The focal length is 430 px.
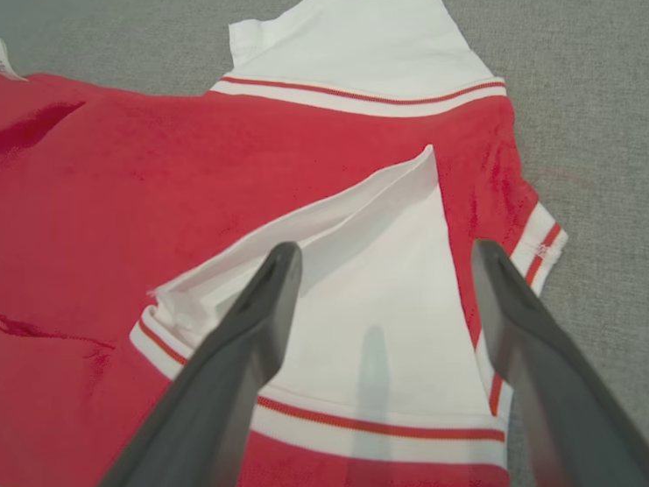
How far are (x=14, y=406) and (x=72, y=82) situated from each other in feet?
0.616

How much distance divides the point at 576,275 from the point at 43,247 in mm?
274

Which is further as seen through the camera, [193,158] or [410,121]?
[193,158]

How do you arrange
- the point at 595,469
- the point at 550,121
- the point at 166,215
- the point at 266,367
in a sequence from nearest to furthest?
1. the point at 595,469
2. the point at 266,367
3. the point at 550,121
4. the point at 166,215

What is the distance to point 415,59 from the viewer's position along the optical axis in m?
0.231

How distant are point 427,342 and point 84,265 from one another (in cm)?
18.2

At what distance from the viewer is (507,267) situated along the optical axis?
0.298ft

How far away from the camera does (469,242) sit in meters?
0.177

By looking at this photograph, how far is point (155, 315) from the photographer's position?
0.194m

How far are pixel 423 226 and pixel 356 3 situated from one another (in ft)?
0.527

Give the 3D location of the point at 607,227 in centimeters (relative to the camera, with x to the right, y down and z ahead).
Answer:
(12.2, -0.7, 17.4)

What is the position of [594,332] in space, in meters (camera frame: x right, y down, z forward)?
(0.107, 0.036, 0.162)

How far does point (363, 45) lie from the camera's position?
0.801ft

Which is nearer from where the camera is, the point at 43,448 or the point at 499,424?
the point at 499,424

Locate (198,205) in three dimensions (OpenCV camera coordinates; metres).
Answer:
(-0.064, -0.020, 0.227)

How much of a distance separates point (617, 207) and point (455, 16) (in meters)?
0.150

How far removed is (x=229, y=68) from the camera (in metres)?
0.273

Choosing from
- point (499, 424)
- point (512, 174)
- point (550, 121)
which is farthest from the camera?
point (550, 121)

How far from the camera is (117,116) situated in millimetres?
242

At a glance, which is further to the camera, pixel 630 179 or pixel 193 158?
pixel 193 158

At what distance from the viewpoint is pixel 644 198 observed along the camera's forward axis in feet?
0.571

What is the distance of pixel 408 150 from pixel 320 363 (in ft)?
0.336

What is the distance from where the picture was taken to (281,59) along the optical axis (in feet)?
0.828
